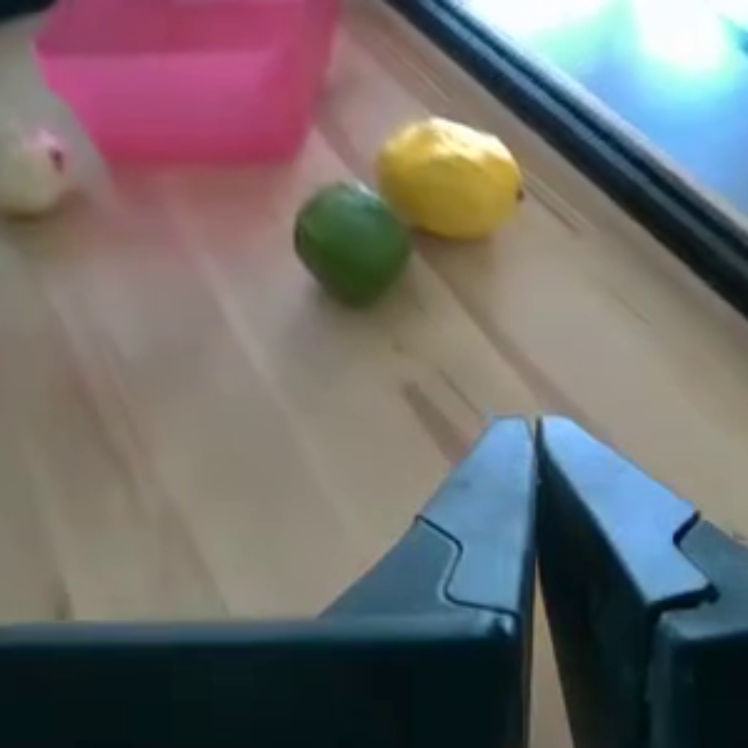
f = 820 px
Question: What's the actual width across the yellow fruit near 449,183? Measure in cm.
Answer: 6.4 cm

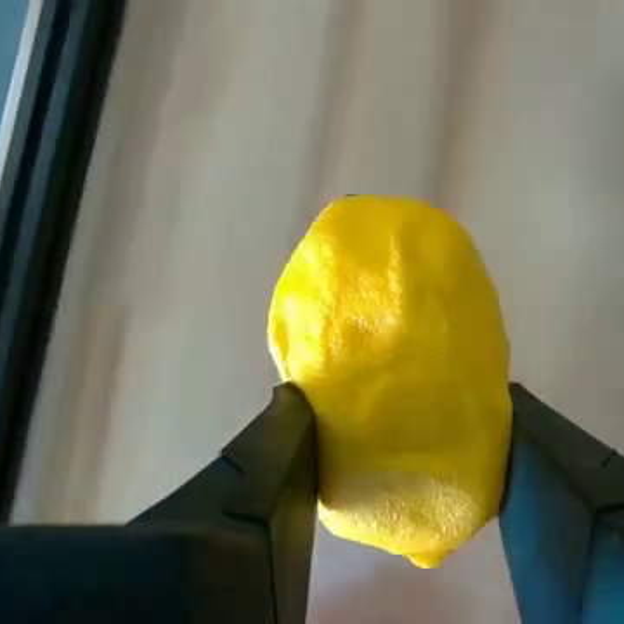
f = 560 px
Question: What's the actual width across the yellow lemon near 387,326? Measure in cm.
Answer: 3.2 cm

